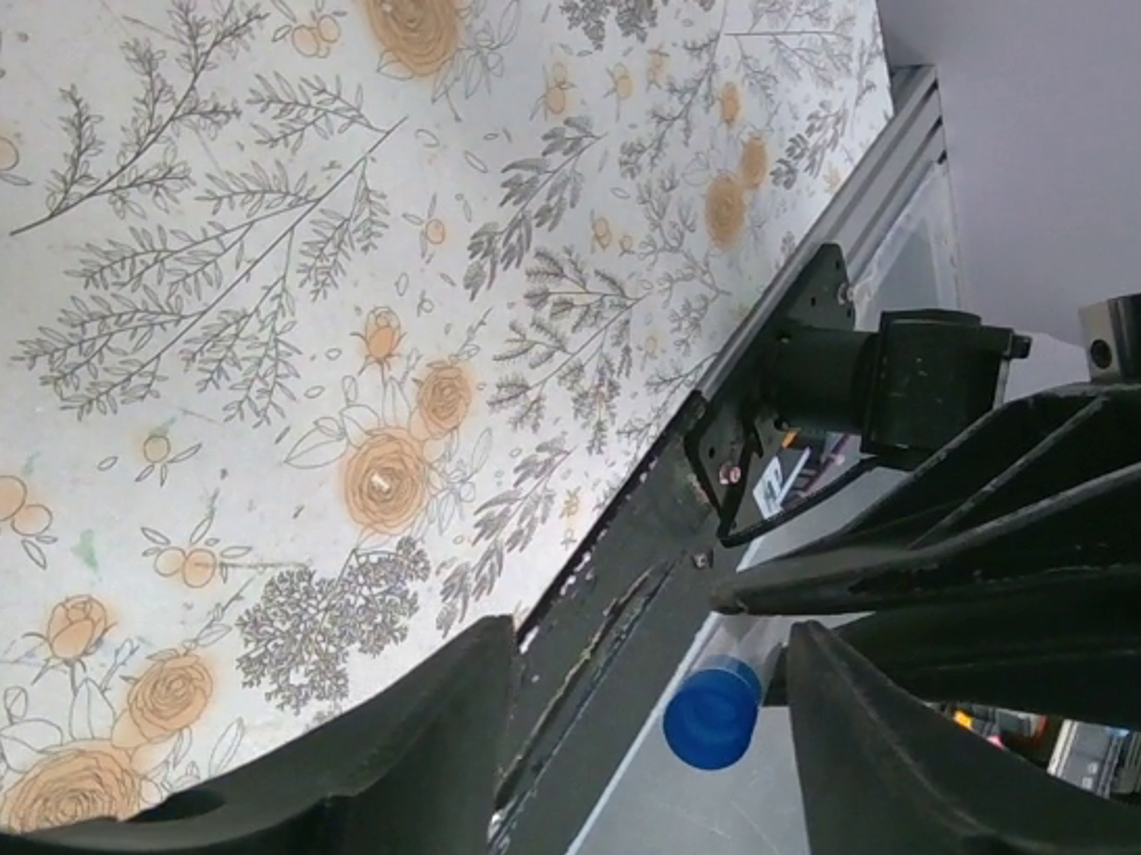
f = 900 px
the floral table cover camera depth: 31.4 cm.
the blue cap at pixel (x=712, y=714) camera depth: 12.8 cm.
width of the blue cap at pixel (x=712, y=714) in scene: 1.2 cm.
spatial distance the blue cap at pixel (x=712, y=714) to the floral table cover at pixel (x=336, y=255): 25.2 cm.
